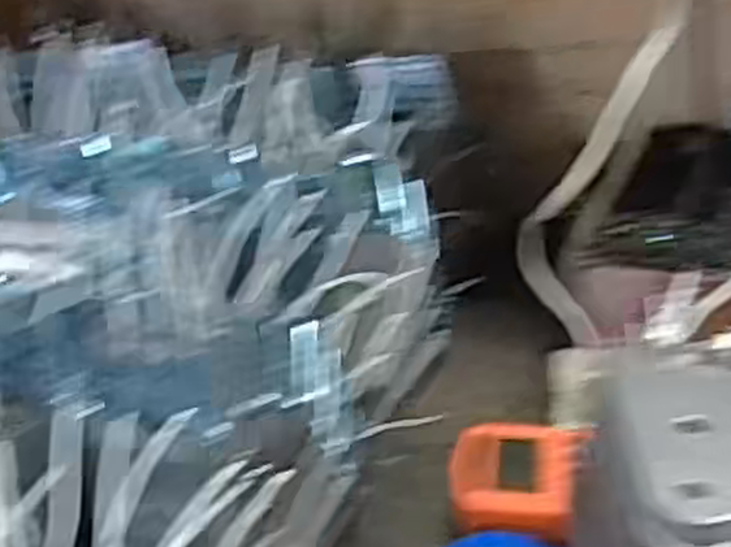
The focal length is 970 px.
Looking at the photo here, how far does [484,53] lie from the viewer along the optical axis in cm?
80.7

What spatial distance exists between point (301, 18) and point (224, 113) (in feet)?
0.62

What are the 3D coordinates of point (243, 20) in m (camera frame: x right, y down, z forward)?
(-0.094, -0.197, 0.734)

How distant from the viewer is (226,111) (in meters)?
0.56

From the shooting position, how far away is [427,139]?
0.65 metres

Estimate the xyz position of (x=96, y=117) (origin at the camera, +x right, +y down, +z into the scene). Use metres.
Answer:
(-0.167, -0.097, 0.591)

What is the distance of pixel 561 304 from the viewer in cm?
58.2

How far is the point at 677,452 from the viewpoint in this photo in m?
0.35

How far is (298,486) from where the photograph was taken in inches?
20.47

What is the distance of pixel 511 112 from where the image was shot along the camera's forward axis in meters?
0.82

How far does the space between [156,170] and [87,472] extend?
18.1 centimetres

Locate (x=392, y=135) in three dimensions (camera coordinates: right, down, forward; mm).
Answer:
(17, -89, 619)

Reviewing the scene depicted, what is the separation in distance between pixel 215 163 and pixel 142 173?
4.2 centimetres

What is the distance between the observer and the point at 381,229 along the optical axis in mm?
589

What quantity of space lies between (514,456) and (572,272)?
0.512 feet

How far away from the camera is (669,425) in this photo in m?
0.37

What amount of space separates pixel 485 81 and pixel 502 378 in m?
0.25
